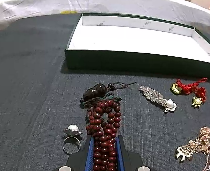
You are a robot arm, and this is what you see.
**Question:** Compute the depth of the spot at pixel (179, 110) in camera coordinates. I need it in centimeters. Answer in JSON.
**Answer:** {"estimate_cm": 19.2}

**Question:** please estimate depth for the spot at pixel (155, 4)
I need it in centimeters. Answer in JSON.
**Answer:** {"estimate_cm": 54.9}

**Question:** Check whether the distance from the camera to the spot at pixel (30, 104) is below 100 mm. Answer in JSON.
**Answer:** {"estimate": false}

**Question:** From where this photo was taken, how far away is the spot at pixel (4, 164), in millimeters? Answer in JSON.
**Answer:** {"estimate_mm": 122}

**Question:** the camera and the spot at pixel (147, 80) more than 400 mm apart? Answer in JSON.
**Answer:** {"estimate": false}

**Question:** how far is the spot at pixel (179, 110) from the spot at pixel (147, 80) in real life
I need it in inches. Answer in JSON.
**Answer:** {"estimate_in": 2.6}

